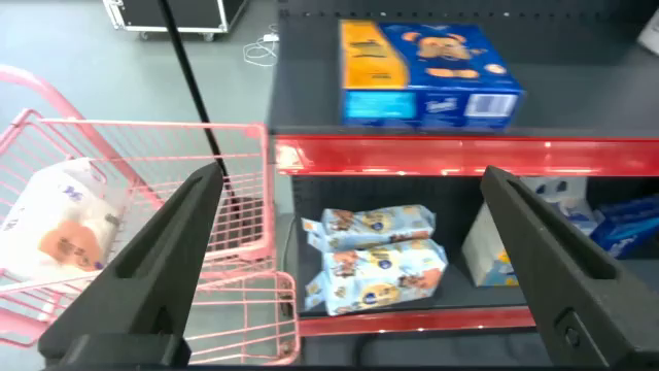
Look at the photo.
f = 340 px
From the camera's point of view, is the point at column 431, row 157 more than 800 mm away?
No

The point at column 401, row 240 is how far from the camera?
Approx. 662 mm

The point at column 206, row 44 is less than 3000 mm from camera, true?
Yes

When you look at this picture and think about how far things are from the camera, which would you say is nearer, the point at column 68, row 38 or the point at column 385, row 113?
The point at column 385, row 113

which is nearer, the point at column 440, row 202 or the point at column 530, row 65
The point at column 530, row 65

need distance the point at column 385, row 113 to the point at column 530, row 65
Approx. 267 mm

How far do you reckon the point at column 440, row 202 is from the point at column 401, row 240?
Approx. 236 mm

